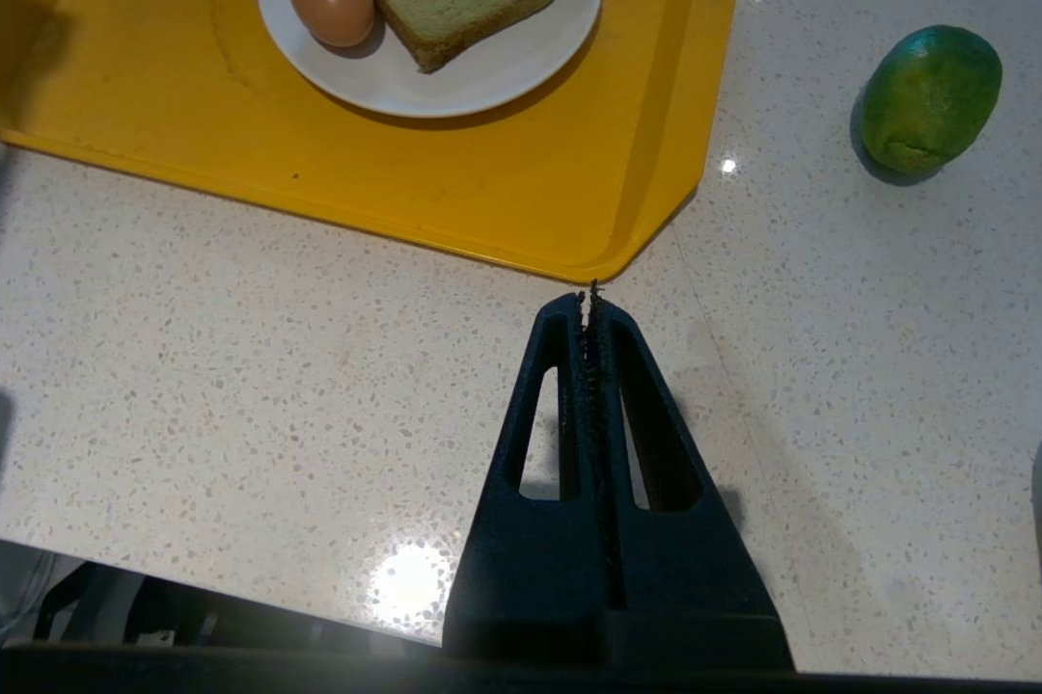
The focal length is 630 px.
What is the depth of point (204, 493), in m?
0.30
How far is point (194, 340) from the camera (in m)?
0.32
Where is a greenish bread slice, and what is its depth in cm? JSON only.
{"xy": [431, 44], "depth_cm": 33.2}
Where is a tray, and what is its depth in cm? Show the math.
Position in the image: (149, 88)
Edge pixels: (4, 141), (707, 141)
Size in pixels = 707 − 4 = 703 px
Actual size ≈ 36.9 cm
Depth = focal length × actual size / size in pixels = 630 × 36.9 / 703 = 33.1 cm
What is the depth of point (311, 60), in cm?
34.3
